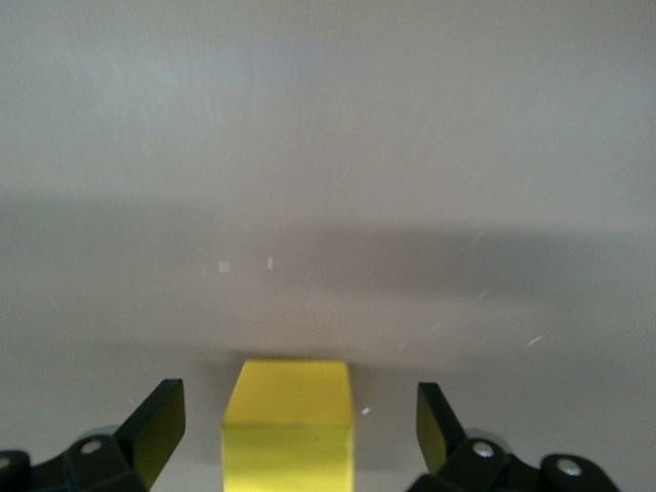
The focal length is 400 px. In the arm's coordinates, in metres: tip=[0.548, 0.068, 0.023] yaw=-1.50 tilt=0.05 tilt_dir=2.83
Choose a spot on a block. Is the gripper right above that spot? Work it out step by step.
Block: pixel (288, 419)
Where the gripper would land: (304, 391)
Error right in the image ≈ -0.005 m
Error up in the image ≈ -0.004 m
Image right, in the arm's axes = (cos(yaw), sin(yaw)) = (cos(-1.50), sin(-1.50)) = (0.071, -0.997)
Image up, in the arm's axes = (-sin(yaw), cos(yaw)) = (0.997, 0.071)
Move = error right · image right + error up · image up = -0.005 · (0.071, -0.997) + (-0.004) · (0.997, 0.071) = (-0.004, 0.005) m
Goal = tip + move = (0.548, 0.068) + (-0.004, 0.005) = (0.544, 0.073) m
Distance to move = √((-0.004)² + 0.005²) = 0.006 m
Lined up (within 0.02 m)? 0.006 < 0.02, so yes
